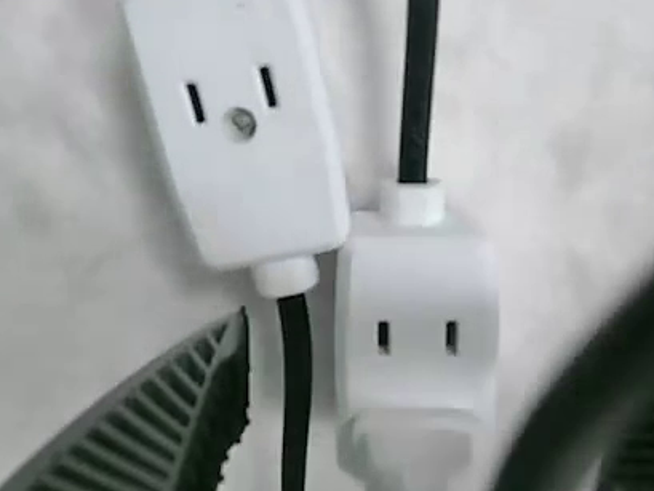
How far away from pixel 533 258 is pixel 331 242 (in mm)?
44

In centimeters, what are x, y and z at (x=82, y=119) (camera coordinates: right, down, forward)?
(-4.8, -2.5, 13.8)

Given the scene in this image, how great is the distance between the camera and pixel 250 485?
0.545 ft

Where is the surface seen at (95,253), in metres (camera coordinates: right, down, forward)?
(-0.048, 0.002, 0.147)

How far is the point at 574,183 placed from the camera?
0.142 meters

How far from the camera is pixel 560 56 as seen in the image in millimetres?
134

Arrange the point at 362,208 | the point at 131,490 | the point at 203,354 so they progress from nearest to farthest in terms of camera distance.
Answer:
the point at 131,490, the point at 203,354, the point at 362,208

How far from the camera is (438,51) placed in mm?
134

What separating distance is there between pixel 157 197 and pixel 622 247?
0.093m

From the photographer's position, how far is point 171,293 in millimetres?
150

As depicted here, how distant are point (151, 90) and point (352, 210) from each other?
0.046 meters

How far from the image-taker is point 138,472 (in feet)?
0.305

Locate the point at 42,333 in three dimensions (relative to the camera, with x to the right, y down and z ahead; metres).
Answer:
(-0.061, 0.019, 0.153)

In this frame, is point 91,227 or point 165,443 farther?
point 91,227

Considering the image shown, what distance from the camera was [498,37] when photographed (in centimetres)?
13.3

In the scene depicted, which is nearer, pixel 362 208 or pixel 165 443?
pixel 165 443

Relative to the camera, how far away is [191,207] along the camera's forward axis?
0.416ft

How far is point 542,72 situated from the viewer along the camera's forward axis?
13.5cm

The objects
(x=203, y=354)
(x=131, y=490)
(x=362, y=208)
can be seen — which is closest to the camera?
(x=131, y=490)

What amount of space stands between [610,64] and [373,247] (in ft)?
0.183

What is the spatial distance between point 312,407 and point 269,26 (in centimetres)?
8.3

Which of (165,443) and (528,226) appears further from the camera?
(528,226)

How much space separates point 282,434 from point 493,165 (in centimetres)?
7.1
